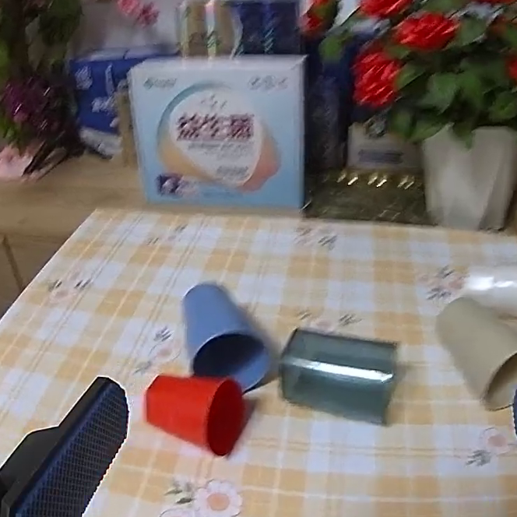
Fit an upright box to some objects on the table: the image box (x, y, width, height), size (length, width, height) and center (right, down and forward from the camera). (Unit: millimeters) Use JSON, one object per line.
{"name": "red cup", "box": [145, 375, 100, 82], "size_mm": [74, 53, 63], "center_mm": [-55, 129, 367]}
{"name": "dark teal transparent cup", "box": [280, 329, 119, 96], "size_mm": [91, 43, 64], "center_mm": [66, 107, 389]}

